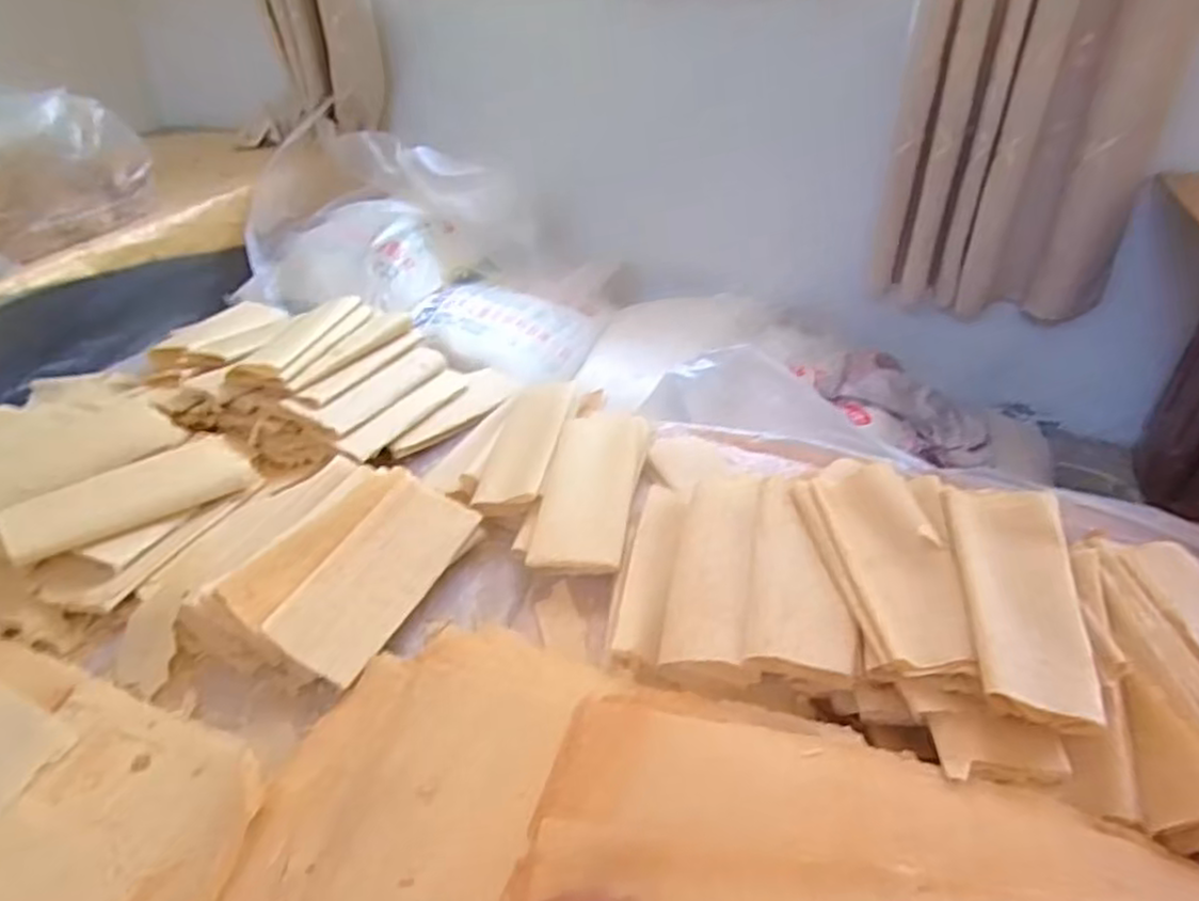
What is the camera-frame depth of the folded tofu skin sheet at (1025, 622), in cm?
72.9
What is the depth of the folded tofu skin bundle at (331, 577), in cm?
85.3
